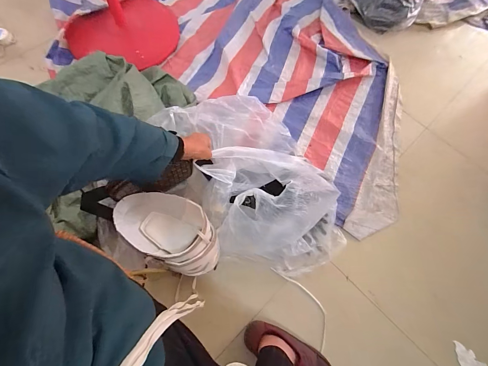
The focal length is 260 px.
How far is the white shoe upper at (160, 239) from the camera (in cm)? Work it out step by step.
Edge pixels: (116, 203), (217, 262)
Physical size ≈ 29.5 cm
Apparent size = √((217 - 116)² + (262 - 203)²) = 117 px
Distance = focal length · physical size / apparent size = 260 · 29.5 / 117 = 65.6 cm
